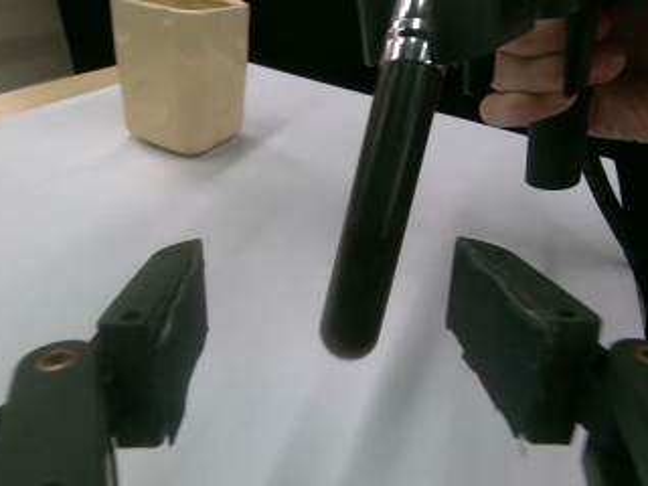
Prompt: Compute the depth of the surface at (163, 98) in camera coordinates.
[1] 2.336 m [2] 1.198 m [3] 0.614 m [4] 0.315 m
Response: 4

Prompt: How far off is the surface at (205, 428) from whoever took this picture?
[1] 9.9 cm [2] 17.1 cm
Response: 2

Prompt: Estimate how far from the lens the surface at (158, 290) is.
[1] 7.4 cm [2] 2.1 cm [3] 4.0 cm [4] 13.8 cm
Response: 1

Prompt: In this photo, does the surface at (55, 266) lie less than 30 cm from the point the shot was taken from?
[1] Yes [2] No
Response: 1

